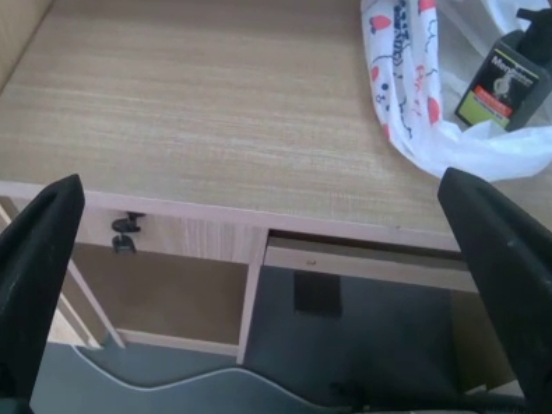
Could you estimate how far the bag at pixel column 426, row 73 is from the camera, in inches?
about 18.3 inches
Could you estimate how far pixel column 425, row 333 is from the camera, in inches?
about 45.9 inches
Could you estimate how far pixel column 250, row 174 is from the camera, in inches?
about 18.6 inches
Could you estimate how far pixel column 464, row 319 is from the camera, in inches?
about 44.2 inches
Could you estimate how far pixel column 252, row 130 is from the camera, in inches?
about 19.8 inches
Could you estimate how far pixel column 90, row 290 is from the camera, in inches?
about 29.6 inches
